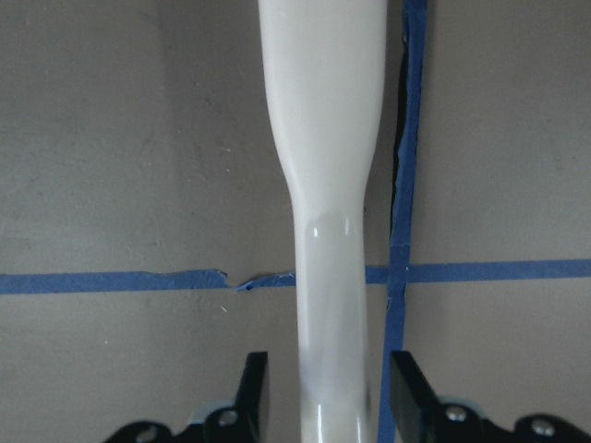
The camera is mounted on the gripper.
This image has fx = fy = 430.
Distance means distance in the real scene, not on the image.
The straight-line distance between pixel (233,333) and pixel (162,224) is 65 millimetres.
The distance between the lens and pixel (322,325) is 131 millimetres.
Between pixel (438,313) and pixel (123,142), the one that lies farther from the camera is pixel (438,313).
Measured from the camera, pixel (549,182) is 200 millimetres away.
Seen from the camera, pixel (98,237) lies at a depth of 197 millimetres.
Going straight from pixel (123,142) to pixel (98,237) covers 46 millimetres.
Pixel (162,224) has a depth from the camera of 197 millimetres.
